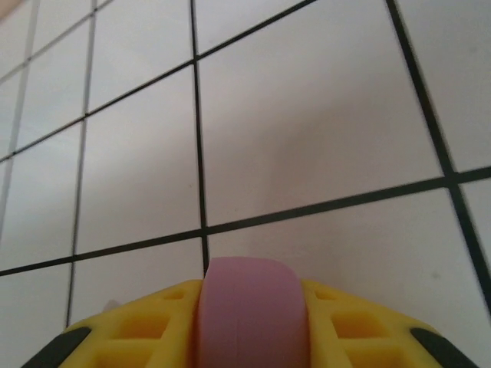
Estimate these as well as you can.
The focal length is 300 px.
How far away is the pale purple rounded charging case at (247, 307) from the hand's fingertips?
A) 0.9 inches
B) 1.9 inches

A

